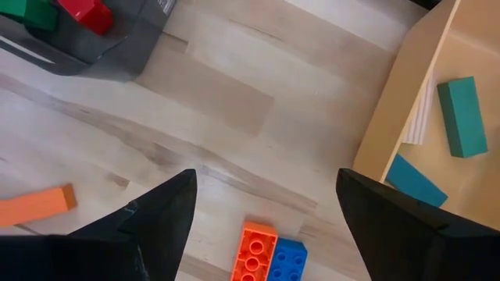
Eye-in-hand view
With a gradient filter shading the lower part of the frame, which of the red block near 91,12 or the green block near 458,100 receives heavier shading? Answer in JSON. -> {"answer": "the green block"}
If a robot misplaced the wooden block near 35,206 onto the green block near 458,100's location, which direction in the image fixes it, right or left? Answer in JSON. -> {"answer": "left"}
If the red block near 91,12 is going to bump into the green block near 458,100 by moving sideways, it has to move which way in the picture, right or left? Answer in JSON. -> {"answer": "right"}
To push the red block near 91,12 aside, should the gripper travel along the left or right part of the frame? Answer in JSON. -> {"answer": "left"}
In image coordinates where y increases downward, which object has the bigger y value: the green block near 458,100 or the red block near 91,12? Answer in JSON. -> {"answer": "the green block"}
